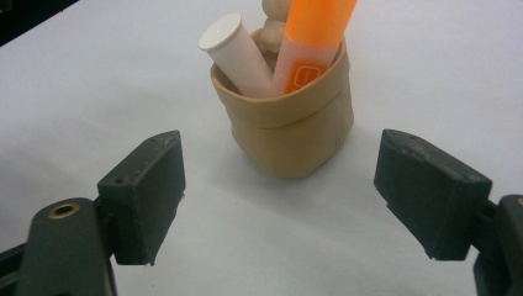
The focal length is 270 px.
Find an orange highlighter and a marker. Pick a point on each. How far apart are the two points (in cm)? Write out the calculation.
Orange highlighter: pixel (318, 17), depth ~ 11.5 cm
Marker: pixel (227, 43), depth ~ 13.6 cm
Gap in the image plane ~ 4.2 cm
Depth gap = 13.6 - 11.5 = 2.1 cm
Distance = sqrt(gap in the image plane**2 + depth gap**2) = sqrt(4.2**2 + 2.1**2) = 4.7 cm
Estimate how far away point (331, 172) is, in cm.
18.5
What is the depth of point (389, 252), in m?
0.15
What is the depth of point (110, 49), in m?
0.36
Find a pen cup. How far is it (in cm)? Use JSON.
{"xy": [291, 127], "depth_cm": 14.1}
